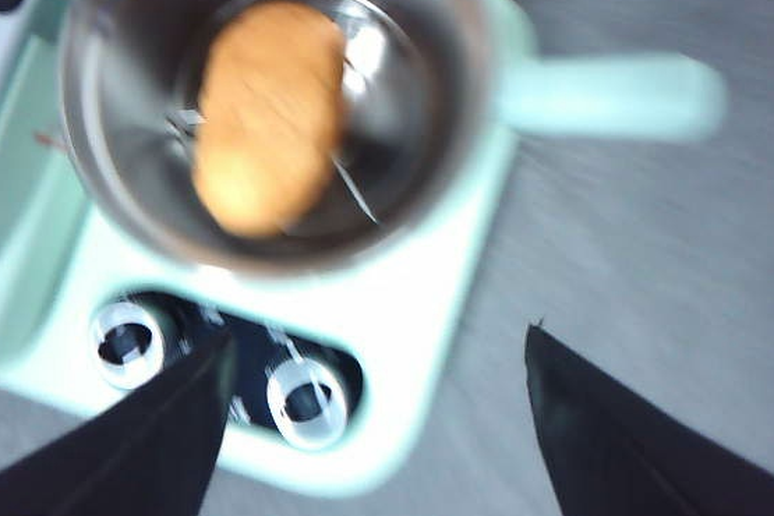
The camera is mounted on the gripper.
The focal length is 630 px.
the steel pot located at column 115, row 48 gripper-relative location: left 0.093 m, up 0.042 m, forward 0.124 m
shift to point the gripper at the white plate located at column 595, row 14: no white plate visible
